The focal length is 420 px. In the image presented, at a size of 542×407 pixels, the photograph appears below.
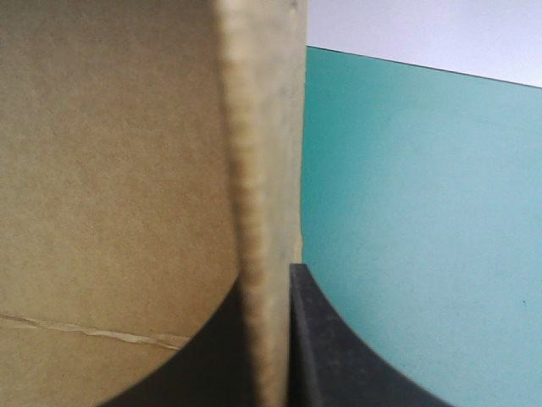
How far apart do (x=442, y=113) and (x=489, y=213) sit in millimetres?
115

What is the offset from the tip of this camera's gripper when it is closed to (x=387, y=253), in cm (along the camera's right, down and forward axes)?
(10.6, 3.1, 26.1)

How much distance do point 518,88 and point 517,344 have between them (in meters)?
0.246

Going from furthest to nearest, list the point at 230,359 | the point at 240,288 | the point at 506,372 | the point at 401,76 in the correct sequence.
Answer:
the point at 401,76
the point at 506,372
the point at 240,288
the point at 230,359

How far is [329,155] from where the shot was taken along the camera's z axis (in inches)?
17.38

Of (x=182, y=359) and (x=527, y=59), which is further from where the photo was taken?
(x=527, y=59)

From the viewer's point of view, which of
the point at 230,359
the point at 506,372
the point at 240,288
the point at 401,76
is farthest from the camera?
the point at 401,76

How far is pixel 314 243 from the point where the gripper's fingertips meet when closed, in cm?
28.5

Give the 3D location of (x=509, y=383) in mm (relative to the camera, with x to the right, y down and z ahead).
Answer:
(180, 151, 318)

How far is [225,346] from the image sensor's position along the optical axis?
7.7 cm

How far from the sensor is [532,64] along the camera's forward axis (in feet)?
1.403

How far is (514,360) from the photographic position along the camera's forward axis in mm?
323

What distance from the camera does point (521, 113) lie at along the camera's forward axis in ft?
1.347

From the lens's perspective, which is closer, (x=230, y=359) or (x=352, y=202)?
(x=230, y=359)

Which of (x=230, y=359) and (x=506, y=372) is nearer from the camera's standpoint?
(x=230, y=359)

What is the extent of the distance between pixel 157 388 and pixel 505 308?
1.159 feet

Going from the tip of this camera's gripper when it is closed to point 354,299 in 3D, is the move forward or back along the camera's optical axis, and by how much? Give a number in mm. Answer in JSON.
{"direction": "forward", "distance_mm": 249}

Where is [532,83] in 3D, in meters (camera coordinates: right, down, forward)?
(0.260, -0.099, 0.419)

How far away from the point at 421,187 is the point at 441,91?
11.3 centimetres

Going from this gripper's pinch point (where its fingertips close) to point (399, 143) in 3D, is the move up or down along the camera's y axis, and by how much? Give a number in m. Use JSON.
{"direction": "up", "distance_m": 0.073}

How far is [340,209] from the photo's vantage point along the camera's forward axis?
1.353 feet

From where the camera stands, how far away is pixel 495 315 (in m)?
0.340

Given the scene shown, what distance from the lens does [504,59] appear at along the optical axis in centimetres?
43.7

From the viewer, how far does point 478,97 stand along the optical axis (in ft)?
1.408

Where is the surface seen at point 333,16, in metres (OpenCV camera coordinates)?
(0.077, -0.205, 0.516)

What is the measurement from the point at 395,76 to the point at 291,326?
42.3cm

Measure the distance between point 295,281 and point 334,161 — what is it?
0.342 meters
